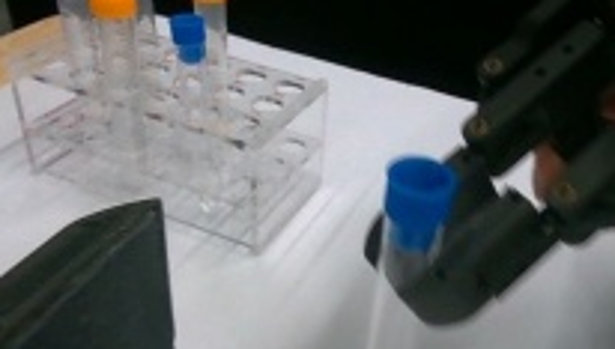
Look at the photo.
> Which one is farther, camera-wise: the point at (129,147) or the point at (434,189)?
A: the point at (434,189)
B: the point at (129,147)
B
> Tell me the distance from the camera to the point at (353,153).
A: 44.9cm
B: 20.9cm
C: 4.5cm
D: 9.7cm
A
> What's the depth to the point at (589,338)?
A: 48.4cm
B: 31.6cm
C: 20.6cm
B
